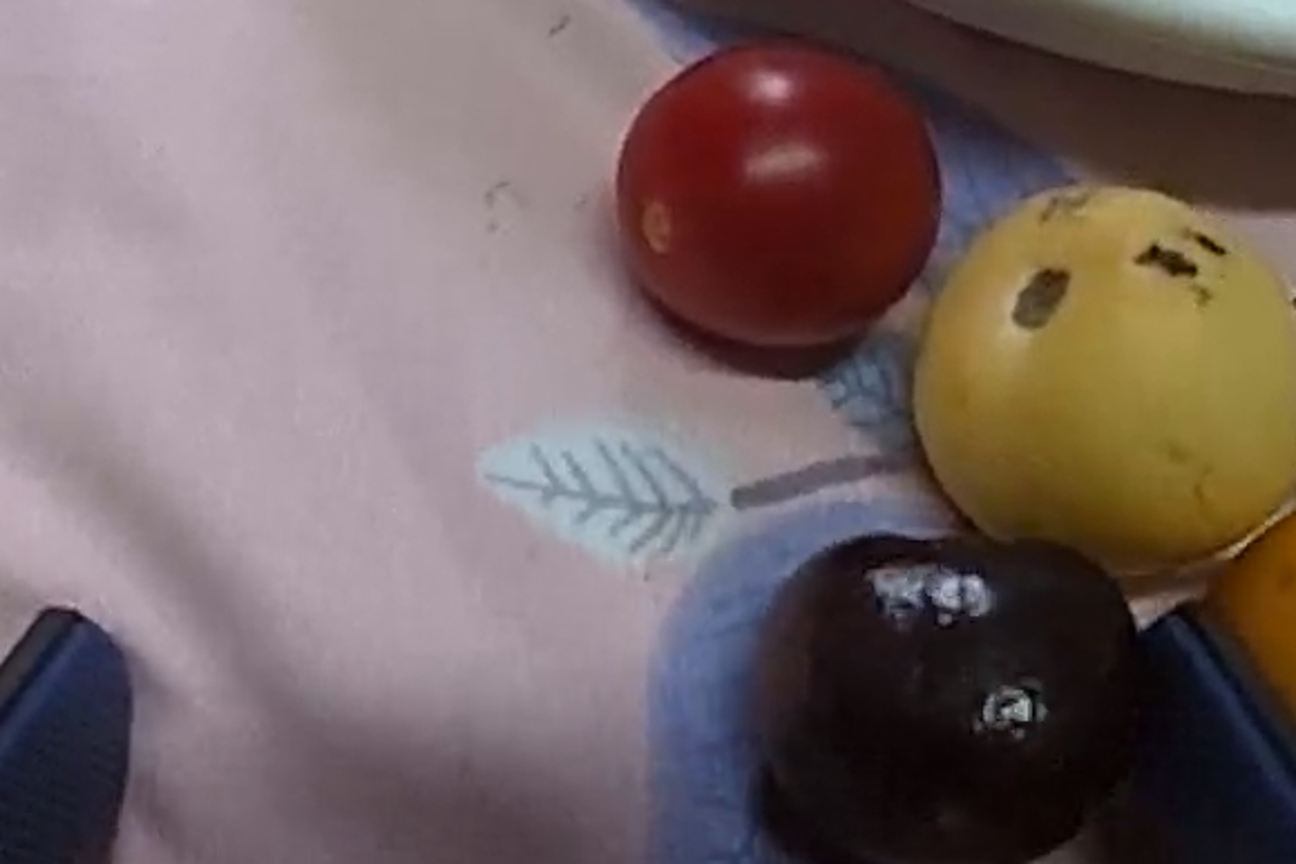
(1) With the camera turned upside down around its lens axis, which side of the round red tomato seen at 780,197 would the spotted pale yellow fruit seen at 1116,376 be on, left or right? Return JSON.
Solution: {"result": "left"}
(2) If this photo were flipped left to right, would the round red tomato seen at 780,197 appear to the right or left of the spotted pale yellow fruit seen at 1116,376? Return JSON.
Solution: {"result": "right"}
